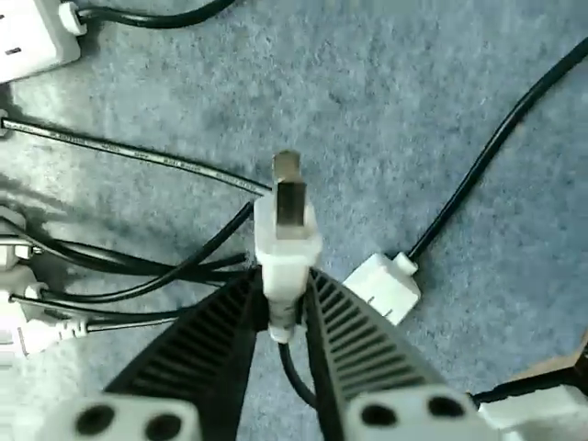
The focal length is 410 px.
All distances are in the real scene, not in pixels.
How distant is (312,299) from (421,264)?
0.396 feet

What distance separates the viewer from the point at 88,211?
211 millimetres

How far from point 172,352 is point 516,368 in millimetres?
217

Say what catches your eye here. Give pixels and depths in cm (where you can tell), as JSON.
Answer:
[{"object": "white two-prong plug", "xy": [287, 243], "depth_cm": 10.1}, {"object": "metal prongs", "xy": [289, 188], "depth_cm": 9.0}, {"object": "black cord", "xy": [435, 228]}]

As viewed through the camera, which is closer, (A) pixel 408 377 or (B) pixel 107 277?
(A) pixel 408 377

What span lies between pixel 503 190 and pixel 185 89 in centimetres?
15.2

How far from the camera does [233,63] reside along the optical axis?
0.584 ft

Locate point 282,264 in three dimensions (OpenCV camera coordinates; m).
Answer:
(-0.003, 0.010, 0.101)

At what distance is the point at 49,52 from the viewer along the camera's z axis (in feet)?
0.531

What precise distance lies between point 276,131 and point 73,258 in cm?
11.1

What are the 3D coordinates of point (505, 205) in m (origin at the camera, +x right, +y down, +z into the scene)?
(0.101, -0.008, 0.198)

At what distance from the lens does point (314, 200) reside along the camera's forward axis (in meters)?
0.202

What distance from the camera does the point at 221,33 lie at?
0.569 feet

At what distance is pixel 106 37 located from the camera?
6.94 inches

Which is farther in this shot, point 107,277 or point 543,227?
point 107,277

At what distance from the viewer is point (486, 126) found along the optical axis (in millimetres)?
183

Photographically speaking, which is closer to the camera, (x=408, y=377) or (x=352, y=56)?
(x=408, y=377)

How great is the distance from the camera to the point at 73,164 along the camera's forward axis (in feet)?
0.660
